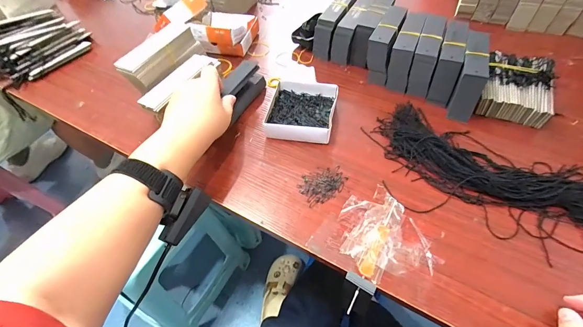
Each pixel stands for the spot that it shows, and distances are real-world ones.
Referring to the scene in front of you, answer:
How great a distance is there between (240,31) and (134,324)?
0.92m

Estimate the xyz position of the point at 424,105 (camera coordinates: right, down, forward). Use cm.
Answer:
(21.6, -9.4, 49.7)

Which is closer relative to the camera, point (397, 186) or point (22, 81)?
point (397, 186)

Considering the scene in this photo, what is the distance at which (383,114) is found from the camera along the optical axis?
1.600 feet

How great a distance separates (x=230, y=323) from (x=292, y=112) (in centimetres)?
81.8

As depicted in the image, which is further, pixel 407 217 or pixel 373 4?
pixel 373 4

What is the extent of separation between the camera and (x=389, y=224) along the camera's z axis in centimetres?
36.6

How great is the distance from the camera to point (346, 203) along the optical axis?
15.30 inches

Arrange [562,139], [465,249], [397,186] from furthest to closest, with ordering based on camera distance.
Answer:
[562,139]
[397,186]
[465,249]

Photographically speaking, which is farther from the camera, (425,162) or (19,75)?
(19,75)

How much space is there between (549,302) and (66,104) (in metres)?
0.73

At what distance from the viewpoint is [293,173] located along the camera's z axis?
0.42 meters

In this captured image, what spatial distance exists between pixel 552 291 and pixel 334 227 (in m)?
0.23

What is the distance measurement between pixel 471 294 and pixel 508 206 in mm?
131

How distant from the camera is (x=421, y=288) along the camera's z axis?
32.0 cm

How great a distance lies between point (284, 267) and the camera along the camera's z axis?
1027 millimetres

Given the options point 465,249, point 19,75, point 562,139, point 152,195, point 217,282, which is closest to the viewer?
point 152,195

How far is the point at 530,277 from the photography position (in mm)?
324

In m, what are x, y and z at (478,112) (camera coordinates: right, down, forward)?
(0.290, -0.080, 0.474)

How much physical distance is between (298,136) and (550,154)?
357 millimetres

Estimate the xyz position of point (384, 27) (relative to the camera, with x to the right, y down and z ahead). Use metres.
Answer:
(0.156, -0.228, 0.512)

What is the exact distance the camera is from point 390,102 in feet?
1.67

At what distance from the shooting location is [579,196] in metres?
0.37
